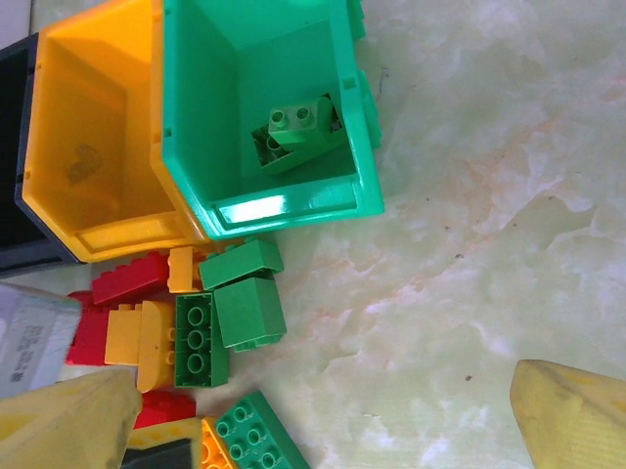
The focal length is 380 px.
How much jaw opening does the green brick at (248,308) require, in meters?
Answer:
0.042 meters
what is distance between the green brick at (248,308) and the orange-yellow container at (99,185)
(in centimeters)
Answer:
18.0 centimeters
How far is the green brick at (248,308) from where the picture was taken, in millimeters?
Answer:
244 millimeters
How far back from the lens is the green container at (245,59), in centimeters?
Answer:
31.6 centimeters
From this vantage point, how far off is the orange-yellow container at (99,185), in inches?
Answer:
12.5 inches
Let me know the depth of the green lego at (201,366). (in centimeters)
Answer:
26.7 centimeters
